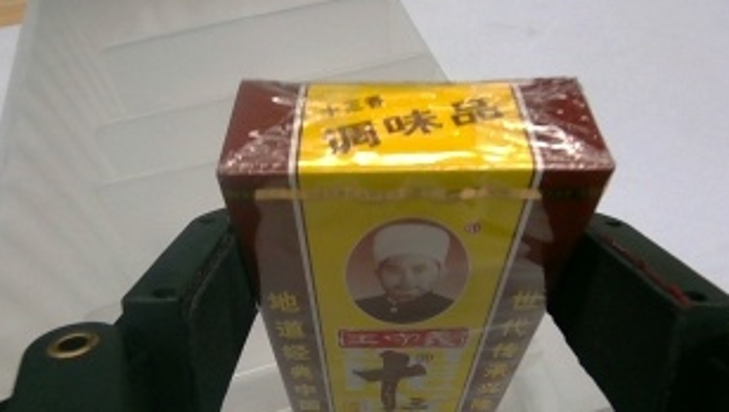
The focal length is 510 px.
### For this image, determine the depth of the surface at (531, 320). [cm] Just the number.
9.9

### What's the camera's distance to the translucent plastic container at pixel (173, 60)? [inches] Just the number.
8.7

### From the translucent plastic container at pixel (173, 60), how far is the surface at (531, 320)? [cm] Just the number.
19.0

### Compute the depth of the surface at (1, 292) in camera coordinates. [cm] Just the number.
11.6

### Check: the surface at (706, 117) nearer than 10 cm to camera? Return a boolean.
false

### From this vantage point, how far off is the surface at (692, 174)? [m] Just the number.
0.237

